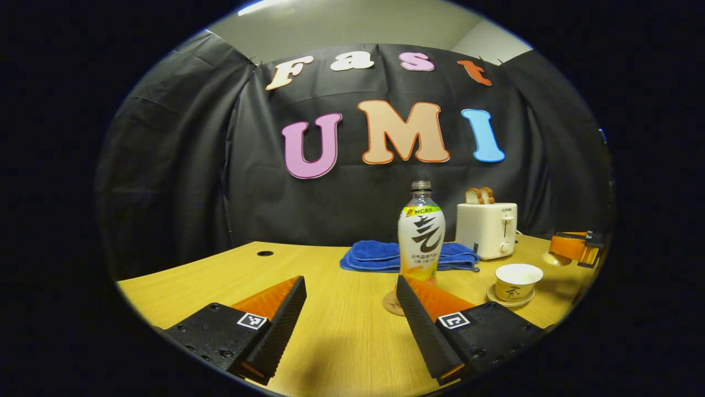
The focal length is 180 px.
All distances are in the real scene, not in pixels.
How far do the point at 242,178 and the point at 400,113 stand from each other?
32.73 inches

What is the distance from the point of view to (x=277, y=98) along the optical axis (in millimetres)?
803

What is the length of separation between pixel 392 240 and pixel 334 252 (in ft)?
0.88

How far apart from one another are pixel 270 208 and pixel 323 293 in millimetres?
606

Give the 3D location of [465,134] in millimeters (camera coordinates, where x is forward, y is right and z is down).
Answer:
(655, 523, -357)

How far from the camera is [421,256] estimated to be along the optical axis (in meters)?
0.20

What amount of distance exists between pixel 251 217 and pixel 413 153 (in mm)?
811

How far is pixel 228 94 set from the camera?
660mm

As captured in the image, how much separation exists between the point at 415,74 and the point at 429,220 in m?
0.98

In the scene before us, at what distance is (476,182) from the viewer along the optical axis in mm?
648

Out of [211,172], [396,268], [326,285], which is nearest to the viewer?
[326,285]

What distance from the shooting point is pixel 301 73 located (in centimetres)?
78.7

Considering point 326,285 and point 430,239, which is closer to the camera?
point 430,239

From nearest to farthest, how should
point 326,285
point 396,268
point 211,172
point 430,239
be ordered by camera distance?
point 430,239
point 326,285
point 396,268
point 211,172

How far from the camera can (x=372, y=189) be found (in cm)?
71.4

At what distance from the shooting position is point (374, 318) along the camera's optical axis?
202mm

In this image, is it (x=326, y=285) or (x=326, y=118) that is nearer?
(x=326, y=285)

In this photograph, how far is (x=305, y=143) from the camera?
0.76m

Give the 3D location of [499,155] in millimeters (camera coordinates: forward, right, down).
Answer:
(605, 691, -249)

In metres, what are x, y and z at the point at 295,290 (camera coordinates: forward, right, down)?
(0.112, -0.044, 0.076)

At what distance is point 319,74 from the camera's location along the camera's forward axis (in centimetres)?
76.2

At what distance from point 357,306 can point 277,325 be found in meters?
0.21
